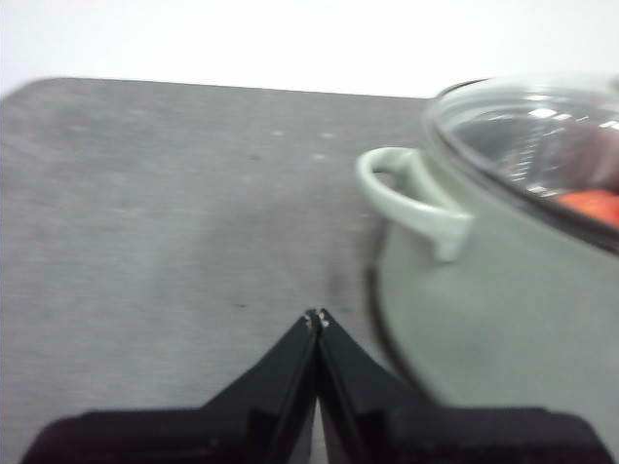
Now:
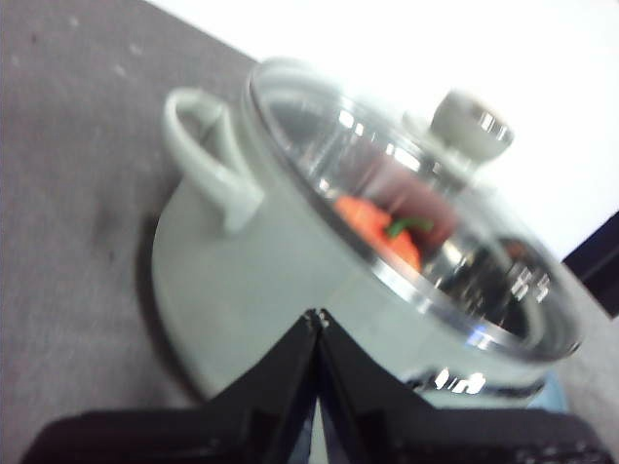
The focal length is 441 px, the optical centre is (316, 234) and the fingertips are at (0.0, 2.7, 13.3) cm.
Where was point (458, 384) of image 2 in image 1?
out of view
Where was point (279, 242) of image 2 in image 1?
[501, 258]
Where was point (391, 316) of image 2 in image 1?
out of view
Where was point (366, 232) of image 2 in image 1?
[604, 222]
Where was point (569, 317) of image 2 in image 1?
out of view
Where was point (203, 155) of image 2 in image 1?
[400, 197]
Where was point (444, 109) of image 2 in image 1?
out of view
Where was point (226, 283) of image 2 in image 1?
[456, 312]
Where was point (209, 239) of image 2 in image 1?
[427, 272]
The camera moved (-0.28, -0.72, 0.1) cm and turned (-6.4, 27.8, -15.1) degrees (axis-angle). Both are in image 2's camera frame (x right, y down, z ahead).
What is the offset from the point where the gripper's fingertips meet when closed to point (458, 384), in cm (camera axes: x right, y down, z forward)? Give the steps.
Match in image 1: out of view, so can't triangulate
Depth by eye: about 19.5 cm
Right of the camera = (x - centre x) * depth / focal length = (458 - 316) * 19.5 / 441 = 6.3 cm
Down from the camera = (y - centre y) * depth / focal length = (384 - 234) * 19.5 / 441 = 6.6 cm
Offset = (right, down, depth) - fingertips = (6.3, 6.6, 19.5) - (0.0, 2.7, 13.3) = (6.3, 3.9, 6.2) cm
Is that point where the fingertips would close? no
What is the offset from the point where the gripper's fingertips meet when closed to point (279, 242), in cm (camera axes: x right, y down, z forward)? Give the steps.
Match in image 1: (501, 258)
Lens distortion: small
Without the rotation = (501, 258) rotated by (6.4, -27.8, 15.1) degrees = (274, 225)
Disparity in y = 225 - 242 = -17 px
Pixels from centre = 225 - 234 = -9 px
Depth = (focal length * move down - pixels from centre * move ahead) / disparity = (441 * (-0.72) - (-9) * 0.1) / (-17) = (-317.52 - (-0.9)) / (-17) = -316.62 / (-17) = 18.6 cm
Right of the camera = (x - centre x) * depth / focal length = (279 - 316) * 18.6 / 441 = -1.6 cm
Down from the camera = (y - centre y) * depth / focal length = (242 - 234) * 18.6 / 441 = 0.3 cm
Offset = (right, down, depth) - fingertips = (-1.6, 0.3, 18.6) - (0.0, 2.7, 13.3) = (-1.6, -2.4, 5.3) cm
Is that point where the fingertips would close? no
